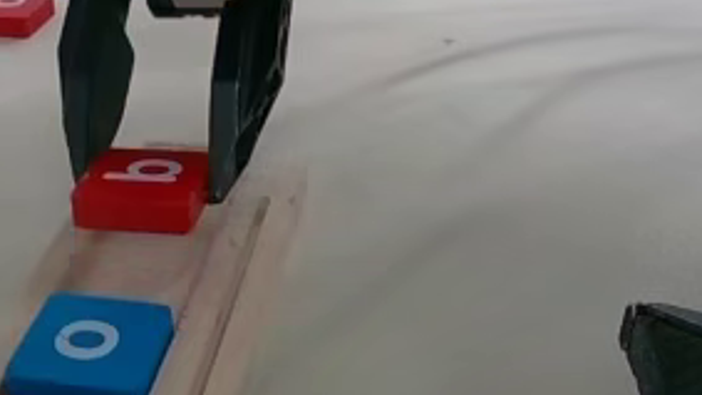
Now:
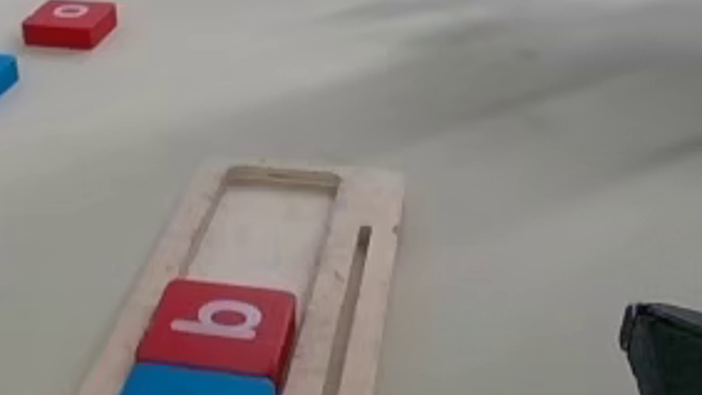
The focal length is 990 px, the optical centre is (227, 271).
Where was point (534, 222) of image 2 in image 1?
[430, 195]
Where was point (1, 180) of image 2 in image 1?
out of view
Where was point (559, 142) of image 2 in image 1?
[464, 121]
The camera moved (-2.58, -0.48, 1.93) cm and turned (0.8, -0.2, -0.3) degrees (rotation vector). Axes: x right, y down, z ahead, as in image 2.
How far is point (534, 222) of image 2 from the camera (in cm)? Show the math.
Match in image 1: (430, 195)
Lens distortion: small
Corrected for the turn = (430, 195) rotated by (-0.8, 0.2, 0.3) degrees = (434, 210)
Shift in x = 434 − 534 = -100 px
Pixels from centre = 434 − 227 = 207 px
Depth = (focal length × move right − pixels from centre × move ahead) / shift = (990 × (-2.58) − 207 × 1.93) / (-100) = (-2554.2 − 399.51) / (-100) = -2953.71 / (-100) = 29.5 cm
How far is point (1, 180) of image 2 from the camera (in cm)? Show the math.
Match in image 1: out of view, so can't triangulate
Estimated depth ≈ 31.6 cm
